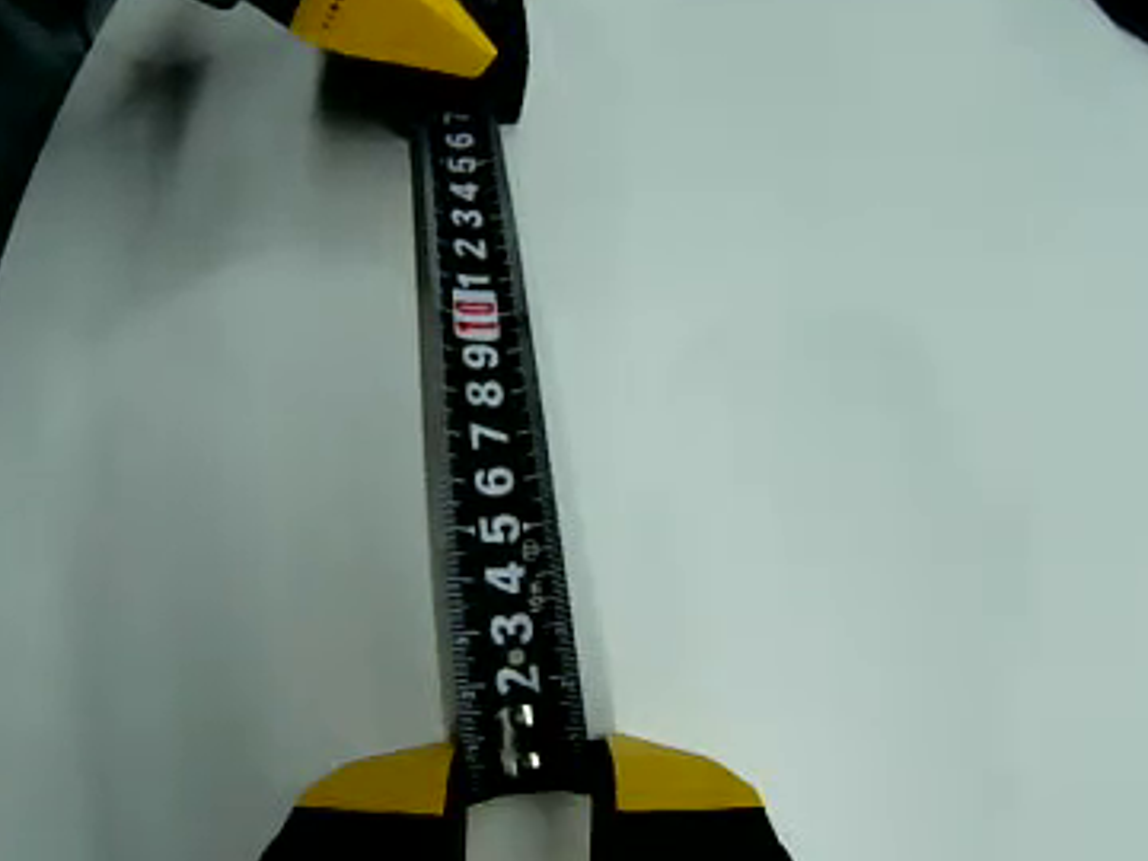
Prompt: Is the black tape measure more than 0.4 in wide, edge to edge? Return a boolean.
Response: true

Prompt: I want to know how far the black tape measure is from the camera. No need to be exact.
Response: ~4 in

